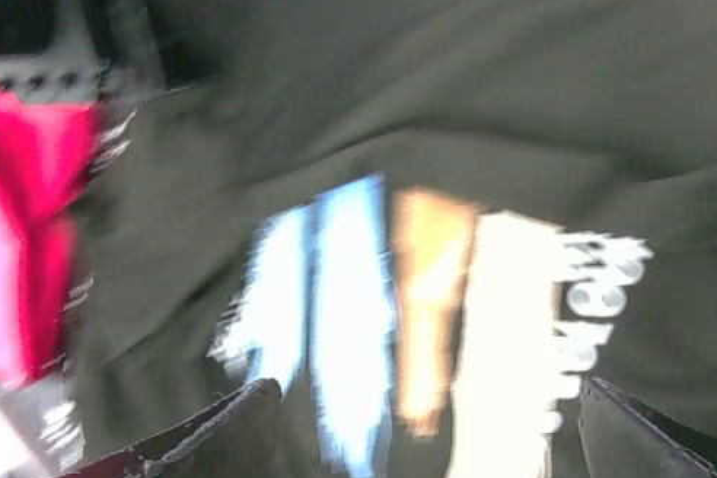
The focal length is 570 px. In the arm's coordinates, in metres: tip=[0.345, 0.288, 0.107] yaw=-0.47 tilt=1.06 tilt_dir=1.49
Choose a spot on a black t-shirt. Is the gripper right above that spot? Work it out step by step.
Black t-shirt: pixel (477, 197)
Going straight down, the gripper lands at: (562, 376)
Offset right in the picture ≈ -0.034 m
Offset up in the picture ≈ 0.077 m
Picture right, in the arm's axes = (cos(yaw), sin(yaw)) = (cos(-0.47), sin(-0.47)) = (0.892, -0.453)
Picture up, in the arm's axes = (-sin(yaw), cos(yaw)) = (0.453, 0.892)
Move = offset right × picture right + offset up × picture up = -0.034 × (0.892, -0.453) + 0.077 × (0.453, 0.892) = (0.005, 0.084) m
Target = tip + move = (0.345, 0.288) + (0.005, 0.084) = (0.350, 0.372) m
Distance to move = √(0.005² + 0.084²) = 0.084 m
Lined up (within 0.02 m)? 0.084 ≥ 0.02, so no
